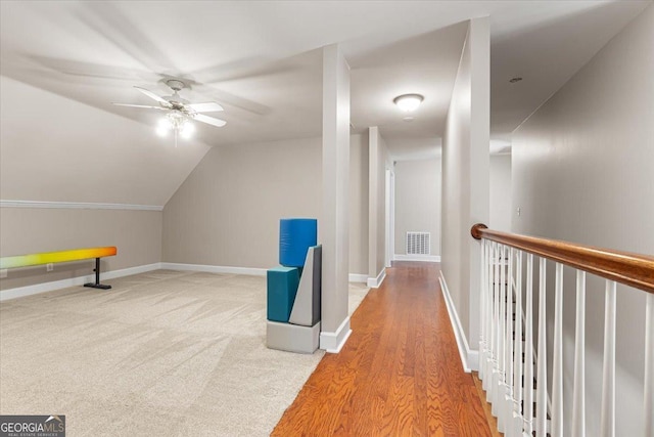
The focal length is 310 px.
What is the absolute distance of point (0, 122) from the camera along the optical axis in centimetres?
310

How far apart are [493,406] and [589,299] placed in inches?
63.6

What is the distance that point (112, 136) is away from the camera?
413cm

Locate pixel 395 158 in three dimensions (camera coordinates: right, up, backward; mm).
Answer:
(1574, 1376, -7180)

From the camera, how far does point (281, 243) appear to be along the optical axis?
2680 mm

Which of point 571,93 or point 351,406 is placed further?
point 571,93

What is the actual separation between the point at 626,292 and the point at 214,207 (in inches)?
216

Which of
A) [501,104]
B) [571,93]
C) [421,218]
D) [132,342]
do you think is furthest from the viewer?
[421,218]

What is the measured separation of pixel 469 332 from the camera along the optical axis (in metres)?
2.18

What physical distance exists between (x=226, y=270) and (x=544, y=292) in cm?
525

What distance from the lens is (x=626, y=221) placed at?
2.16 metres

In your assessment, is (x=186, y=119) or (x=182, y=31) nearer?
(x=182, y=31)

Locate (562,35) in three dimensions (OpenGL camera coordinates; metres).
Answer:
(1.70, 1.32, -2.28)

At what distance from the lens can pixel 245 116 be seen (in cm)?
407

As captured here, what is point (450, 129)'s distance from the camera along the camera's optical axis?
365 cm

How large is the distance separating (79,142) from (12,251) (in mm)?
1564

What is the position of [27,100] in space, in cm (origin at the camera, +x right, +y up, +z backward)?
(-299, 117, -314)

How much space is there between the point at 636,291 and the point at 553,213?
1480 mm

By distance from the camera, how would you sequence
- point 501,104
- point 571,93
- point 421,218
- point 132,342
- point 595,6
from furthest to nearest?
point 421,218 > point 501,104 > point 571,93 > point 132,342 > point 595,6

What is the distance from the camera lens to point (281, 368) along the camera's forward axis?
2.13m

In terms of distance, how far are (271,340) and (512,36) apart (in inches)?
114

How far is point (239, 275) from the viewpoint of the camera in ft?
17.8

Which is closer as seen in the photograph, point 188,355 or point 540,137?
point 188,355
